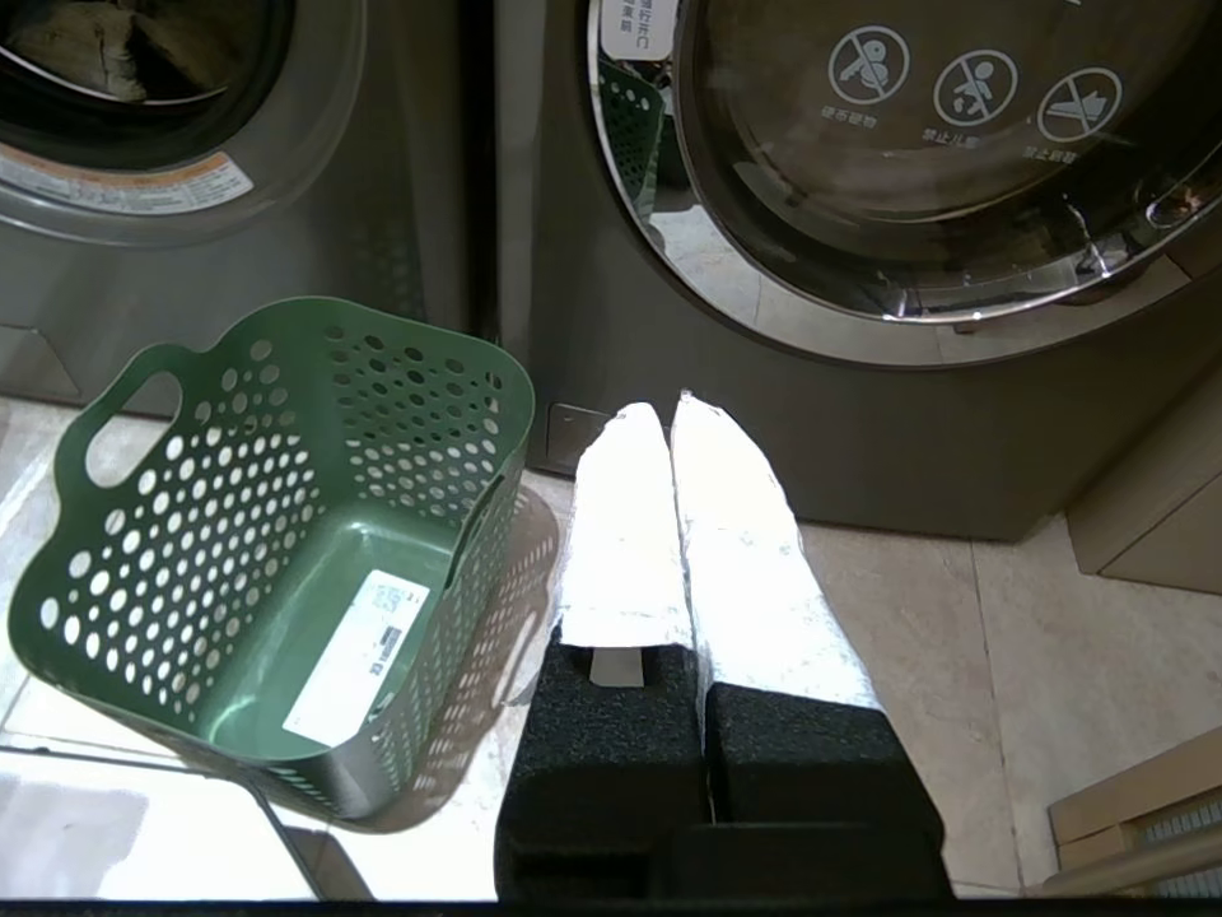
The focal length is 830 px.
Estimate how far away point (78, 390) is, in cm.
100.6
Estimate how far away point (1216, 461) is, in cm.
80.2
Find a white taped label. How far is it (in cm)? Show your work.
Position in the image: (367, 641)
Opposite edges: (313, 740), (402, 580)
Apparent span = sqrt((402 - 313)^2 + (740 - 580)^2) = 183 px
True span: about 18.9 cm
Distance from the camera = focal length * true span / apparent span = 830 * 18.9 / 183 = 85.7 cm
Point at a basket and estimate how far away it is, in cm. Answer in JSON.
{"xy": [253, 594], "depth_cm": 85.2}
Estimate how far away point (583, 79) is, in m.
0.599
